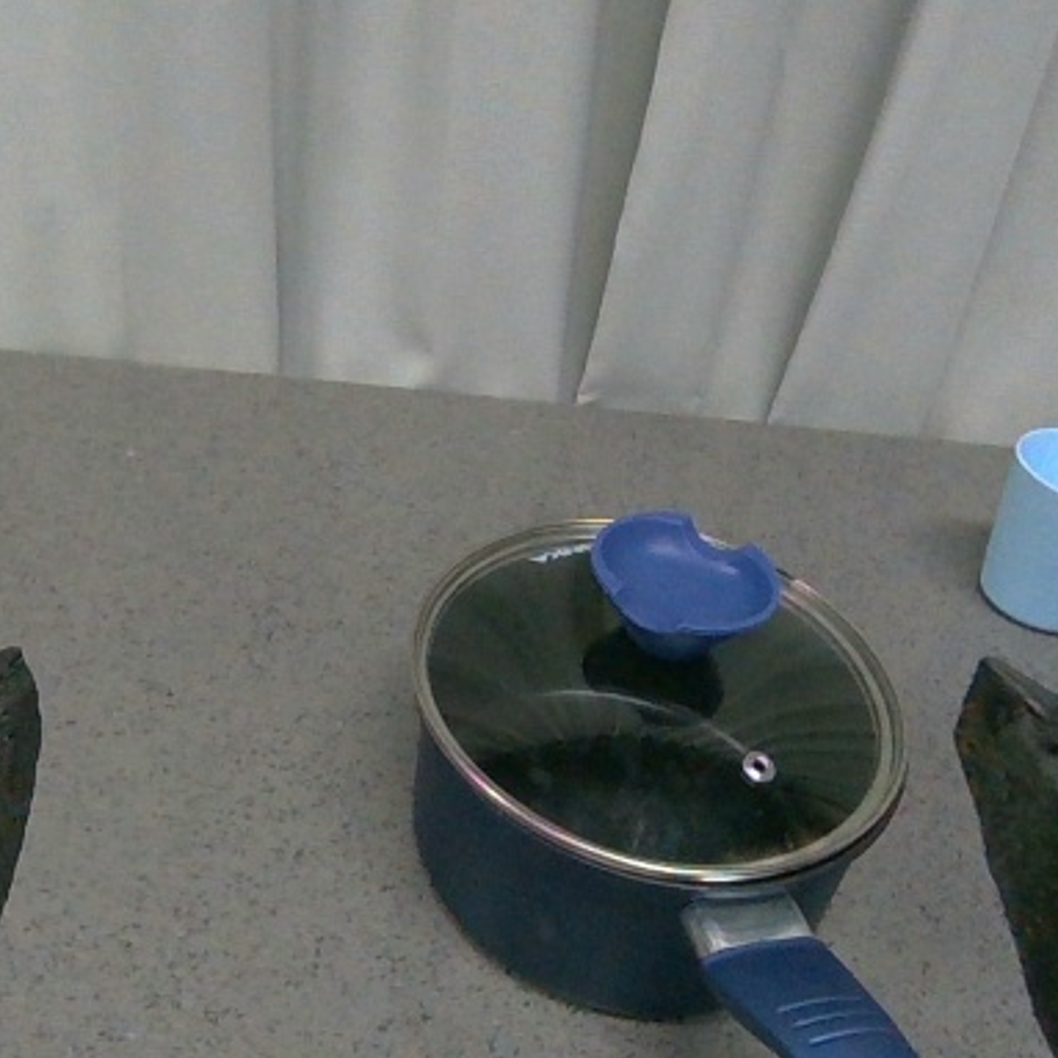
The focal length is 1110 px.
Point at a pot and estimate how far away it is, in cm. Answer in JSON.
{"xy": [606, 857], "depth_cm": 32.2}
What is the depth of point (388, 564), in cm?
57.1
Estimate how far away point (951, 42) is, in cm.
56.4
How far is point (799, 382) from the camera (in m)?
0.70
